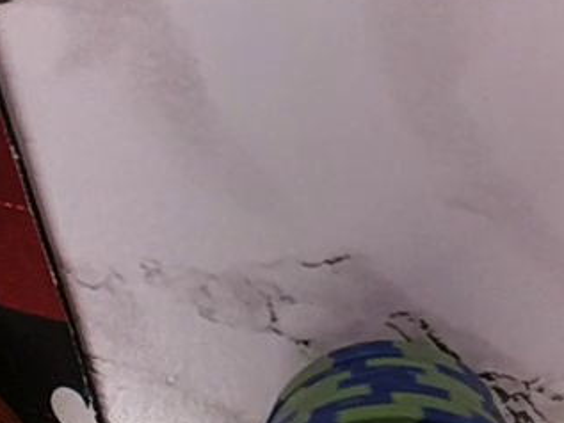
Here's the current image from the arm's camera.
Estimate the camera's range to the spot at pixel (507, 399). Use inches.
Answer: 4.2 inches or so.
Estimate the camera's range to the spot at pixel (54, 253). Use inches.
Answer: 4.3 inches or so.
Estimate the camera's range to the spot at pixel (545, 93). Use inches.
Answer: 3.8 inches or so.
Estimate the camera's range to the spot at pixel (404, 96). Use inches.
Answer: 3.9 inches or so.
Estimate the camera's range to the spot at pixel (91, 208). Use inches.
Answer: 4.2 inches or so.
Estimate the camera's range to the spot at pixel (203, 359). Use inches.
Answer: 4.4 inches or so.
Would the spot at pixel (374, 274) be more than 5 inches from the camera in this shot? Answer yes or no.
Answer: No
